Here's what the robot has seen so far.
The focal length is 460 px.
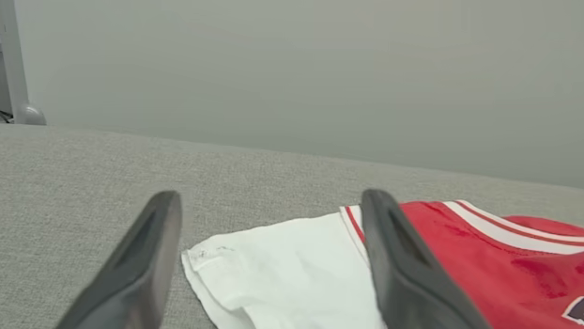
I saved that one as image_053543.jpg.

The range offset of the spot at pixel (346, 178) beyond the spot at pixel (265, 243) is 11.8 cm.
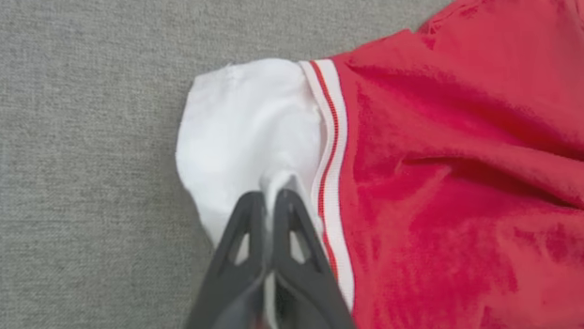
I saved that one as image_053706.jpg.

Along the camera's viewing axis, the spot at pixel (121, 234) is 16.1 cm out.
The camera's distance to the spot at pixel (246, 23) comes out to 21.5 cm.
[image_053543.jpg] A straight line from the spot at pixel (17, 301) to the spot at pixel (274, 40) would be 46.8 cm long.
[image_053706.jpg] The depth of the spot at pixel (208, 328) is 6.7 cm.
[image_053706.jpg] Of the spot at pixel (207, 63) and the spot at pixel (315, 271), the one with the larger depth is the spot at pixel (207, 63).
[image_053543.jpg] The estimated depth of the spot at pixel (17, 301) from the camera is 23.2 cm.
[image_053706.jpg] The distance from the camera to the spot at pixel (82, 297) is 15.0 cm.
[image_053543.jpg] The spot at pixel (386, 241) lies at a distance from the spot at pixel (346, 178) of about 32.2 cm.
